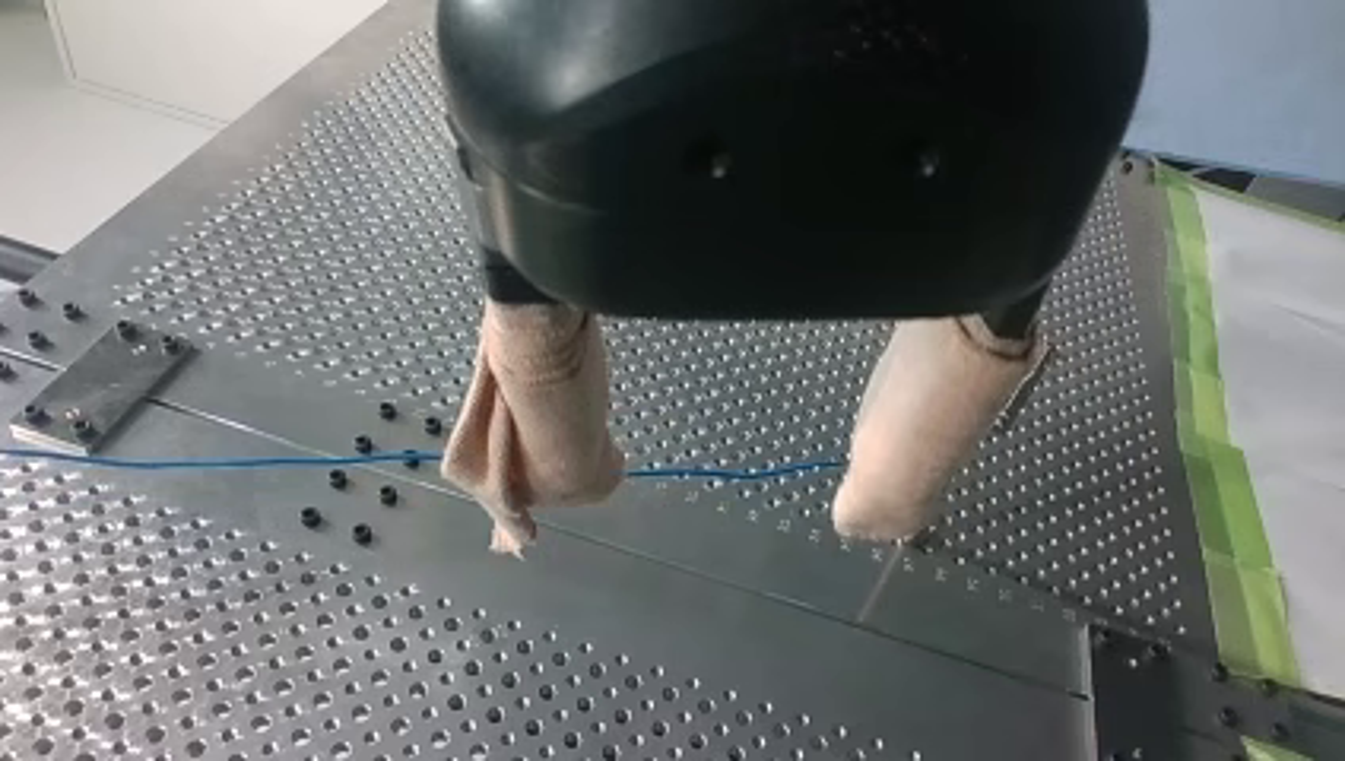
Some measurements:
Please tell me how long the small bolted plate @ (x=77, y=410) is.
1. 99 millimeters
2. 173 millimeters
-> 1.
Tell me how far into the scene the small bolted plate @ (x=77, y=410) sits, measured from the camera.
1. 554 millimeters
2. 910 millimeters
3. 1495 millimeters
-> 1.
